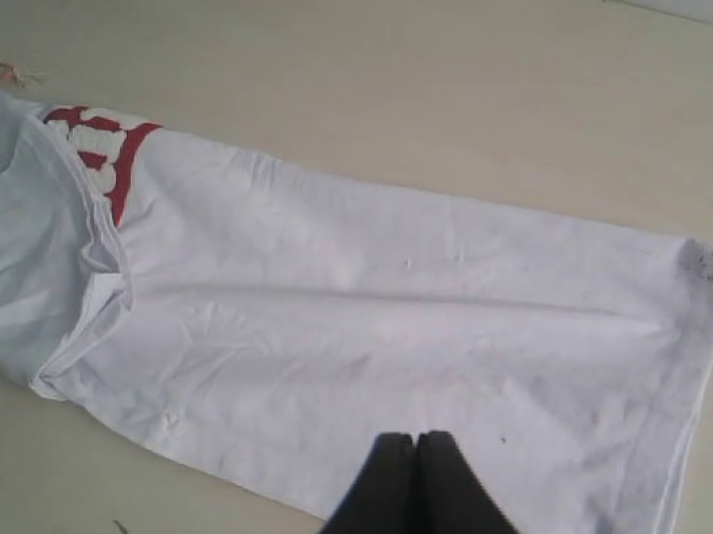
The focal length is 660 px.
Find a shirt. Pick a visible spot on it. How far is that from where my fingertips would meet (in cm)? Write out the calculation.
Where the fingertips would meet: pixel (418, 484), depth: about 12.0 cm
Shirt: pixel (386, 324), depth: about 42.3 cm
Ahead = object depth - fingertip depth = 42.3 - 12.0 = 30.3 cm
Right of the fingertips: about -1.7 cm
Down from the fingertips: about -1.6 cm
Total distance = sqrt(ahead^2 + right^2 + down^2) = sqrt(30.3^2 + (-1.7)^2 + (-1.6)^2) = 30.4 cm
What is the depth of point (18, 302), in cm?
45.0
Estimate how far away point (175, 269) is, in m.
0.46
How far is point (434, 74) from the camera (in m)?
0.50
